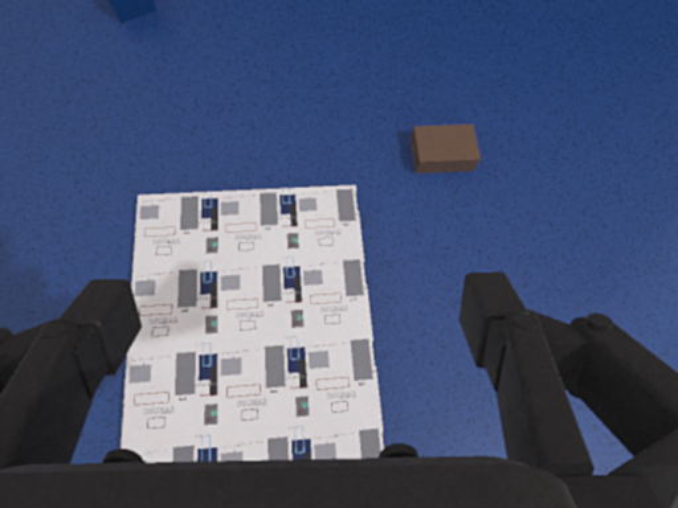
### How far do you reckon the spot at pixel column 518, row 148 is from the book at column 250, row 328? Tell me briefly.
Roughly 0.241 m in a straight line.

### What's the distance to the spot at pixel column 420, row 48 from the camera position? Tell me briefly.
Approximately 0.395 m.

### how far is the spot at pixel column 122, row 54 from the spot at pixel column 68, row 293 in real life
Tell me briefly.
Close to 0.193 m.

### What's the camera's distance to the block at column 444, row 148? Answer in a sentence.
The depth is 0.342 m.

